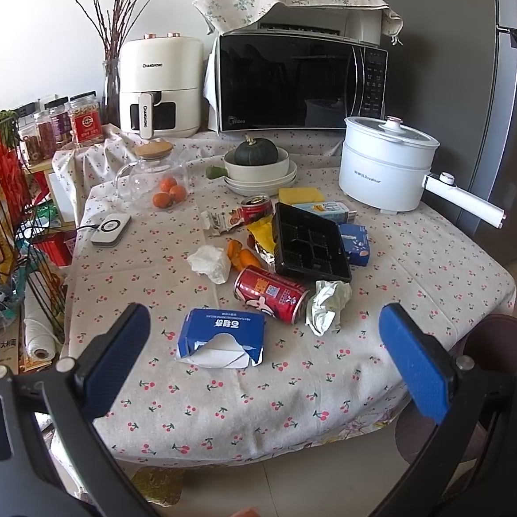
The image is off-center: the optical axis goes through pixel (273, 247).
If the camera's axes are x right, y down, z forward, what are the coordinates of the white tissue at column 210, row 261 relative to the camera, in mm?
(-75, 45, 377)
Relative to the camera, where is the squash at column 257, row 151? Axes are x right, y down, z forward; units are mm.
(-15, -170, 582)
